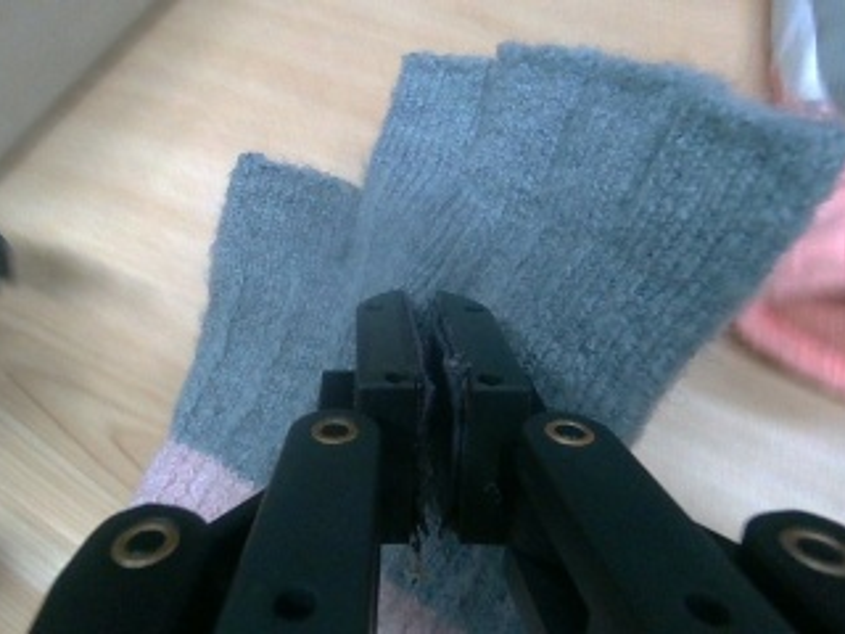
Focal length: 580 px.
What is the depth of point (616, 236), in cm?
10.5
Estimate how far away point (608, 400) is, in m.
0.102
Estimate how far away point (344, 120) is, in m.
0.232
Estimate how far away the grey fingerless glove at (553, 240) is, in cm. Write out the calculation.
Physical size ~ 13.7 cm
Edges: (212, 304), (830, 189)
Apparent size = sqrt((830 - 212)**2 + (304 - 189)**2) = 629 px
Depth = focal length * physical size / apparent size = 580 * 13.7 / 629 = 12.6 cm
